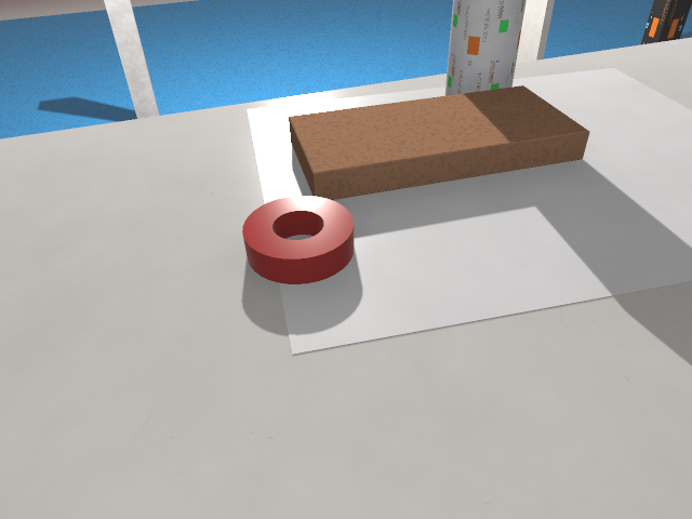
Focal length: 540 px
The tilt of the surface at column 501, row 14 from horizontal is 90 deg.
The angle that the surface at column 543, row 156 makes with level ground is 90 deg.
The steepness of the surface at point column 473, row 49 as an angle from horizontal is 90 deg.
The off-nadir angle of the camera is 52 deg.
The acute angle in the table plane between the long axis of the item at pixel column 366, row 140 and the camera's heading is 77 deg.
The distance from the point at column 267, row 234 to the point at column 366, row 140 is 5 inches.
